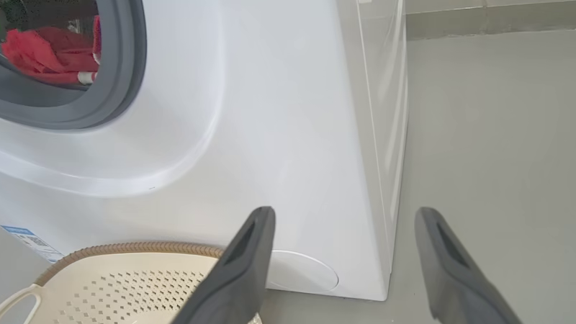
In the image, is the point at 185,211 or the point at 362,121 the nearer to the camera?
the point at 362,121

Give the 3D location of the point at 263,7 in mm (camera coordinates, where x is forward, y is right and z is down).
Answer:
(189, -12, -81)

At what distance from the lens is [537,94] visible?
610 mm

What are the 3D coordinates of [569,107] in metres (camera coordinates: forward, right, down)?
(0.564, 0.498, -0.096)

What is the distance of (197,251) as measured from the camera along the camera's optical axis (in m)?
0.404

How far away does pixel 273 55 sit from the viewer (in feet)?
0.683

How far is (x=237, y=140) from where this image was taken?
0.271m

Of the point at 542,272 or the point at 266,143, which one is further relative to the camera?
the point at 542,272

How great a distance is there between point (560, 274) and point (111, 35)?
0.507 metres

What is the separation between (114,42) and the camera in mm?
255

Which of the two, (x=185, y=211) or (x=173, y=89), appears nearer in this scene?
(x=173, y=89)

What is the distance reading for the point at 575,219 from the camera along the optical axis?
1.372 ft

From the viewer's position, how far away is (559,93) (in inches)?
23.43

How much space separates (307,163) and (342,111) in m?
0.058

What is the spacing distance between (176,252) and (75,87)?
203mm

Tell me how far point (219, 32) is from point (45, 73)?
0.255 meters

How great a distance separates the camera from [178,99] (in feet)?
0.924

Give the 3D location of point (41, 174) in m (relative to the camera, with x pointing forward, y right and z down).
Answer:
(0.409, -0.264, 0.014)

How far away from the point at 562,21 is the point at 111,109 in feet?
3.014

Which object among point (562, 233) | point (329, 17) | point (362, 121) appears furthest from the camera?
point (562, 233)

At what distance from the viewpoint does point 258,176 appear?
0.969 ft

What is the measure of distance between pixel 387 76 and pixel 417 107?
360 millimetres

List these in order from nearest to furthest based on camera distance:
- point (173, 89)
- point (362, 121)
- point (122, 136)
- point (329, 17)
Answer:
point (329, 17) < point (362, 121) < point (173, 89) < point (122, 136)
